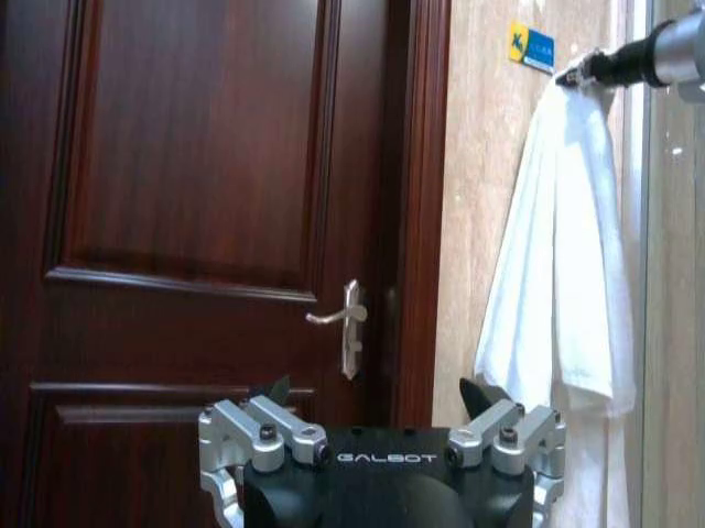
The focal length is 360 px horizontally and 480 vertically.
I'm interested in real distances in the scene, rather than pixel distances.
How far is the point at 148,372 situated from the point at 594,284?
75.2 centimetres

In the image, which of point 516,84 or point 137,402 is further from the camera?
point 516,84

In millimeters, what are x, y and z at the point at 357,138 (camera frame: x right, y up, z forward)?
(-2, 197, 725)

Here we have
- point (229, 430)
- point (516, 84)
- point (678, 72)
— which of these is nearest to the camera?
point (229, 430)

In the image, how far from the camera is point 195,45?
2.065 feet

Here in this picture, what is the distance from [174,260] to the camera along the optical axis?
0.61 metres

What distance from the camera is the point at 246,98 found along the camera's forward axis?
0.66m

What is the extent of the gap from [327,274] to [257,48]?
0.34m

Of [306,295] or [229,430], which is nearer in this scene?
[229,430]

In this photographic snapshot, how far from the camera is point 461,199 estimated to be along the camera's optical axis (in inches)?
27.13

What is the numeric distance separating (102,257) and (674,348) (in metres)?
1.20

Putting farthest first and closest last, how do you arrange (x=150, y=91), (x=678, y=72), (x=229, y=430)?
1. (x=150, y=91)
2. (x=678, y=72)
3. (x=229, y=430)

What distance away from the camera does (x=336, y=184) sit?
70.8 centimetres

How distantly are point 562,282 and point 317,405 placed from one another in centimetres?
47.0

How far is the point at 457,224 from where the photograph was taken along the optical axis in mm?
685

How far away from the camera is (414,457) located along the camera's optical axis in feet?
0.43

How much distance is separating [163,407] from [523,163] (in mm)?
744

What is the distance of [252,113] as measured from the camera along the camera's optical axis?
66.0cm

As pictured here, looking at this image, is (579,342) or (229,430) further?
(579,342)

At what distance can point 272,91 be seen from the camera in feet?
2.21

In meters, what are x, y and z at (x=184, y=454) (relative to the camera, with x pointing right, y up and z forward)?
(-0.294, -0.237, 0.605)

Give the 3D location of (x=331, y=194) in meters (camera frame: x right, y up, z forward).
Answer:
(-0.053, 0.109, 0.704)

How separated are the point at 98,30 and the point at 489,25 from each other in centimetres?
70.6
